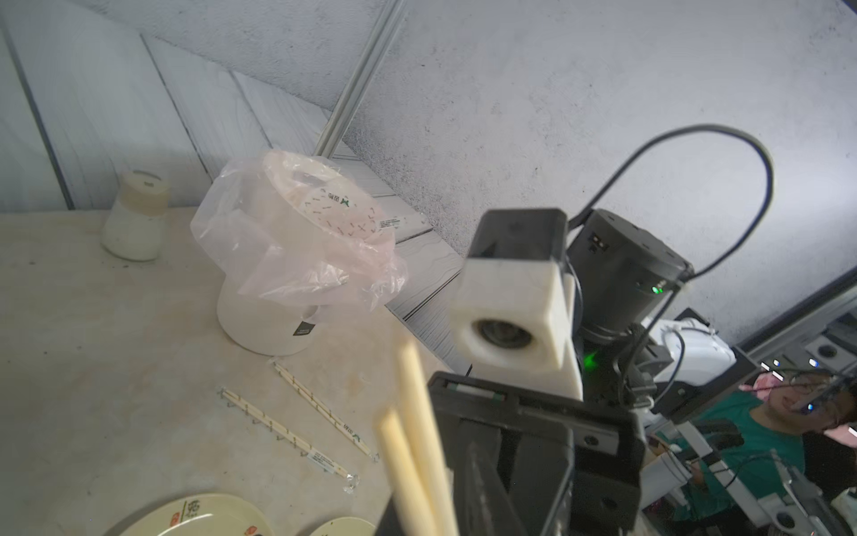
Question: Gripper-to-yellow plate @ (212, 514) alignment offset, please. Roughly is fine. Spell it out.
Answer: Left by twenty-three centimetres / down by twenty-five centimetres.

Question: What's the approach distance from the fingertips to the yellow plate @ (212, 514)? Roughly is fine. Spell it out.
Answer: Eleven centimetres.

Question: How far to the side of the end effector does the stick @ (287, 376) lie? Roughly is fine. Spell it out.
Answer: Left by twenty-three centimetres.

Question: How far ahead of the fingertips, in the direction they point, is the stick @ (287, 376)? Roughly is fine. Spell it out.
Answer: Twenty-nine centimetres.

